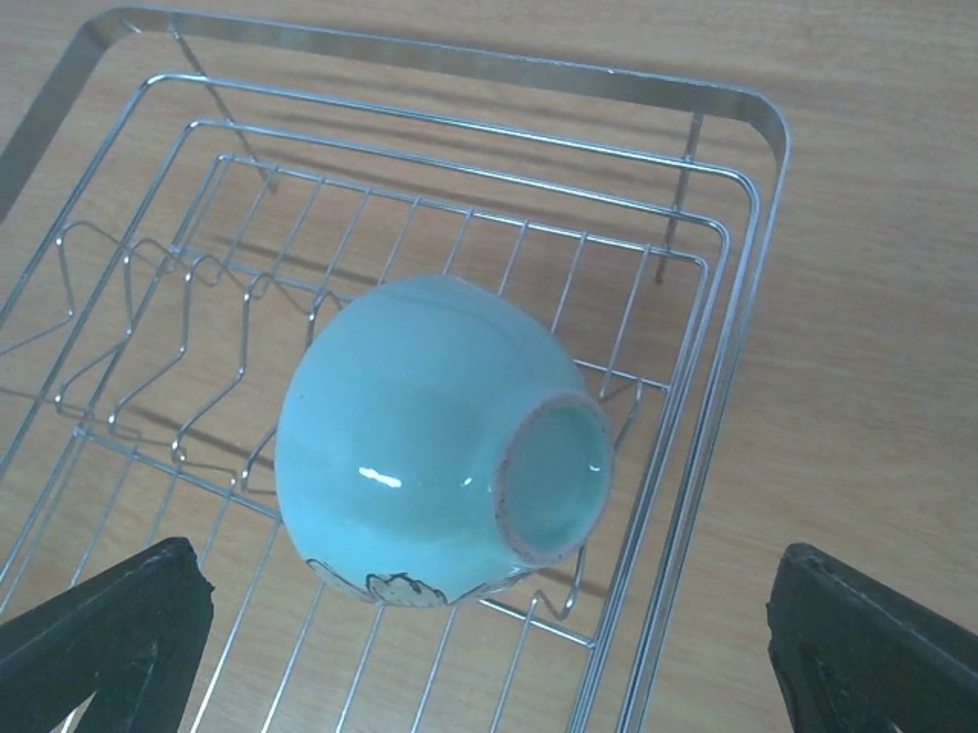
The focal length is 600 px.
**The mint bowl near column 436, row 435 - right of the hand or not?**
No.

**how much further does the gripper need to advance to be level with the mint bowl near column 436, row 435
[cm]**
7.1 cm in the pointing direction.

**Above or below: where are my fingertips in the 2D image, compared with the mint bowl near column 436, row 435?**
In the 2D image, the fingertips are below the mint bowl near column 436, row 435.

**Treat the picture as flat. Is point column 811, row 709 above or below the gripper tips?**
Point column 811, row 709 appears below the gripper tips in the picture.

